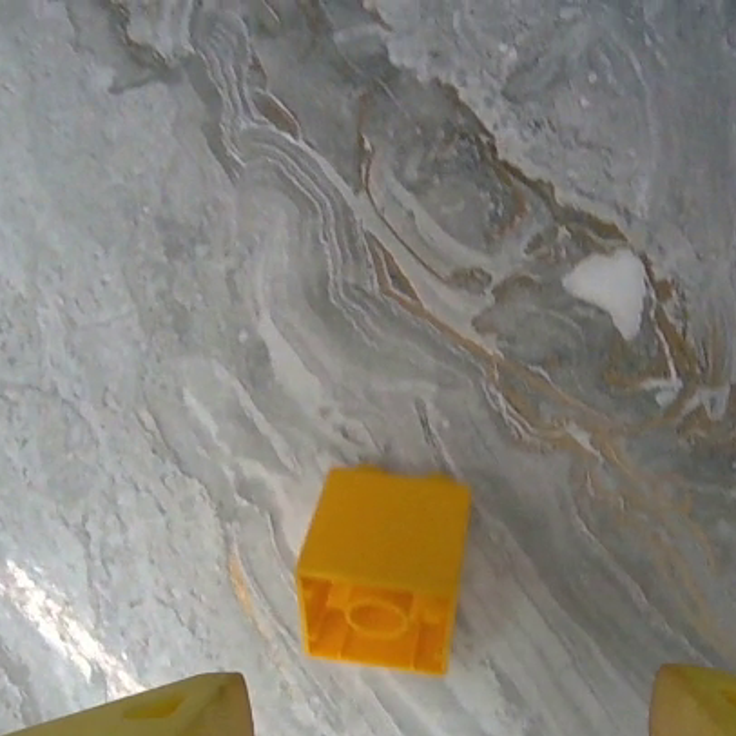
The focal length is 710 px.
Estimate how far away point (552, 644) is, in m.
0.162
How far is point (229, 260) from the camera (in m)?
0.173
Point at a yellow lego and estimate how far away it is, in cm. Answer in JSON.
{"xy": [383, 568], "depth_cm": 13.6}
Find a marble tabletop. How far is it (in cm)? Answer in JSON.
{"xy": [678, 272], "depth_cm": 17.0}
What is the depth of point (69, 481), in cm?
16.9
